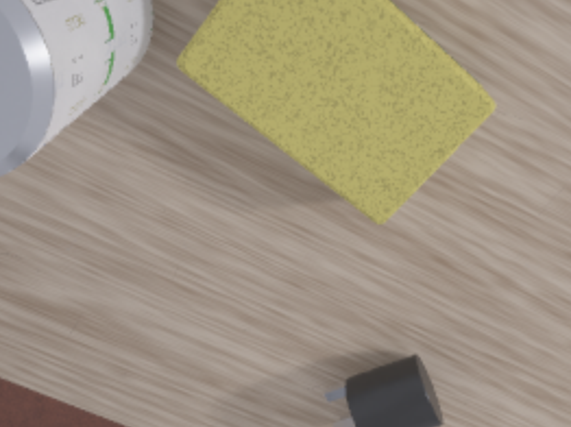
Would you say the sponge @ (x=334, y=72) is behind pixel (x=192, y=149), depth-wise, from the camera's view? Answer in JSON.
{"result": false}
Say the depth of the plug @ (x=389, y=401). Give it in centimetres. Answer in JSON.
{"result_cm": 32.9}
which is deeper pixel (x=338, y=188) or pixel (x=428, y=371)
Answer in JSON.
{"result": "pixel (x=428, y=371)"}
How far is pixel (x=308, y=314) from me, looking through this camera, in centimetres? Answer in JSON.
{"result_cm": 34.8}
How far away from the viewer does pixel (x=554, y=279) sit, in centimetres? Answer in JSON.
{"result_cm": 33.1}
